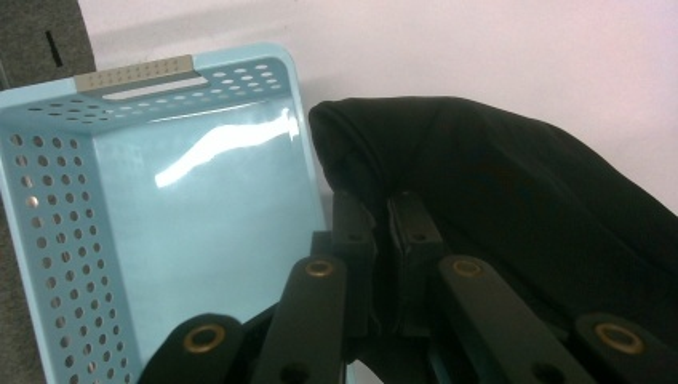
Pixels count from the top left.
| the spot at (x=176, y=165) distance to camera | 31.0 centimetres |
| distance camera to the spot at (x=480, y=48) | 30.8 centimetres |
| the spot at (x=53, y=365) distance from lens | 24.0 centimetres |
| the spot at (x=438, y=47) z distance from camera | 30.8 centimetres |
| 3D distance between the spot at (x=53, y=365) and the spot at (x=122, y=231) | 11.3 centimetres |
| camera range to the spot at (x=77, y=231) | 28.0 centimetres |
